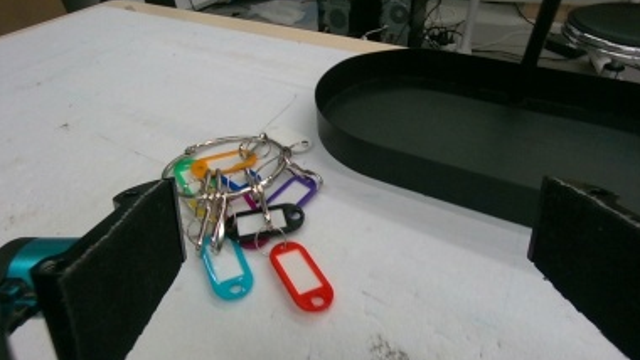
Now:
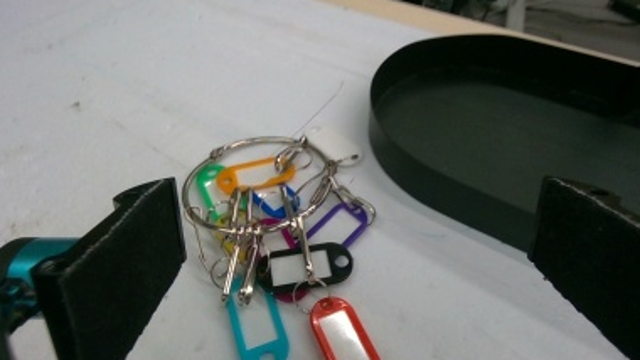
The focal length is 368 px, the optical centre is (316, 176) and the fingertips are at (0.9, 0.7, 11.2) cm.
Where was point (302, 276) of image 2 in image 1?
[263, 228]
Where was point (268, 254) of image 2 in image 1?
[234, 214]
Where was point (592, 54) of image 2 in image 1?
[488, 57]
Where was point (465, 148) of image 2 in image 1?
[397, 134]
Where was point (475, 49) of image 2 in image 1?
[400, 62]
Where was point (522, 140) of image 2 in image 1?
[443, 125]
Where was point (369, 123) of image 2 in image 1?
[318, 121]
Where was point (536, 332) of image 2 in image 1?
[451, 252]
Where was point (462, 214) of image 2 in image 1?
[391, 176]
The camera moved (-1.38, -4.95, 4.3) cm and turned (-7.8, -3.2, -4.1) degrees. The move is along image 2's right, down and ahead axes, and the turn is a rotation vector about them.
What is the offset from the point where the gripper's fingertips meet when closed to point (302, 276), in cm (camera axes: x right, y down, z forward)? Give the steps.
Match in image 1: (263, 228)
Lens distortion: small
Corrected for the turn = (263, 228) rotated by (7.8, 3.2, 4.1) degrees = (282, 174)
Shift in y = 174 - 276 = -102 px
Pixels from centre = 174 - 176 = -2 px
Depth = (focal length · move down - pixels from centre · move ahead) / shift = (368 · (-4.95) - (-2) · 4.3) / (-102) = (-1821.6 - (-8.6)) / (-102) = -1813 / (-102) = 17.8 cm
Right of the camera = (x - centre x) · depth / focal length = (302 - 316) · 17.8 / 368 = -0.7 cm
Down from the camera = (y - centre y) · depth / focal length = (276 - 176) · 17.8 / 368 = 4.8 cm
From the fingertips = (right, down, depth) - fingertips = (-0.7, 4.8, 17.8) - (0.9, 0.7, 11.2) = (-1.6, 4.1, 6.6) cm
Is that point where the fingertips would close? no
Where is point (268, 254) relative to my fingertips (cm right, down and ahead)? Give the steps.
Match in image 1: (234, 214)
Lens distortion: small
Corrected for the turn = (234, 214) rotated by (7.8, 3.2, 4.1) degrees = (255, 159)
Shift in y = 159 - 254 = -95 px
Pixels from centre = 159 - 176 = -17 px
Depth = (focal length · move down - pixels from centre · move ahead) / shift = (368 · (-4.95) - (-17) · 4.3) / (-95) = (-1821.6 - (-73.1)) / (-95) = -1748.5 / (-95) = 18.4 cm
Right of the camera = (x - centre x) · depth / focal length = (268 - 316) · 18.4 / 368 = -2.4 cm
Down from the camera = (y - centre y) · depth / focal length = (254 - 176) · 18.4 / 368 = 3.9 cm
From the fingertips = (right, down, depth) - fingertips = (-2.4, 3.9, 18.4) - (0.9, 0.7, 11.2) = (-3.3, 3.2, 7.2) cm
Is that point where the fingertips would close? no
